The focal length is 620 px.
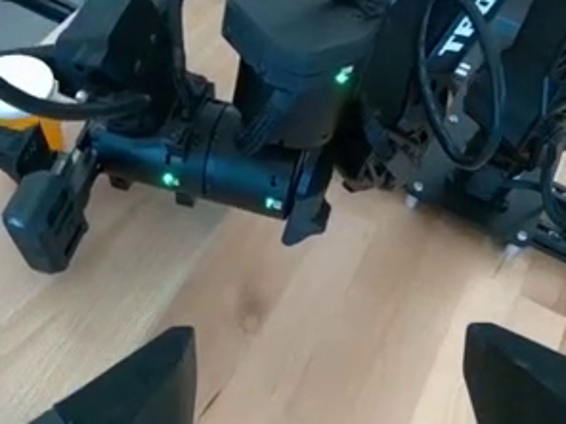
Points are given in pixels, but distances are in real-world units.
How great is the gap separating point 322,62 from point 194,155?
93mm

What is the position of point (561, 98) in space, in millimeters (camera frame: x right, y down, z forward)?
(215, -87, 484)

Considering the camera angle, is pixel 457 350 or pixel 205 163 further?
pixel 457 350

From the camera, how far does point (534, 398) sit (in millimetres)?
82

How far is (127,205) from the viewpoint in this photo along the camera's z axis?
0.40m

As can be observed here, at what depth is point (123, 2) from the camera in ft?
0.97

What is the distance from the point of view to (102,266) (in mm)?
368

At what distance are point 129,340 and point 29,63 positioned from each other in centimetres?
17.1

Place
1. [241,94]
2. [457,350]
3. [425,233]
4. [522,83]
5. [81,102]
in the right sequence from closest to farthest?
[81,102] < [241,94] < [522,83] < [457,350] < [425,233]

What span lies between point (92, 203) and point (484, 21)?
0.25 m

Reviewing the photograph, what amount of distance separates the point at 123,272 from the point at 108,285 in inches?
0.48

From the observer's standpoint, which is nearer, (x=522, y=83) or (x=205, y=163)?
(x=205, y=163)

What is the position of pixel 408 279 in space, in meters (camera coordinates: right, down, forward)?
(0.114, 0.062, 0.563)

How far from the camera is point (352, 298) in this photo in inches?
21.42

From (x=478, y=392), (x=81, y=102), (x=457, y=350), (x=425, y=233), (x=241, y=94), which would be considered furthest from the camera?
(x=425, y=233)

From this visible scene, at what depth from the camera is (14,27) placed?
1863 millimetres

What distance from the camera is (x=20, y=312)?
0.34 m

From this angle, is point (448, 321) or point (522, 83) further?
point (448, 321)

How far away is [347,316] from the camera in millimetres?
533

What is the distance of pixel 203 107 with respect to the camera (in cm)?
33.7

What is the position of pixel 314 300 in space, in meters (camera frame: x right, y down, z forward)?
(0.028, 0.078, 0.538)

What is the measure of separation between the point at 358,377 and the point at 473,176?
22.3 cm

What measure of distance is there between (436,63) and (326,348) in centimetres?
25.5
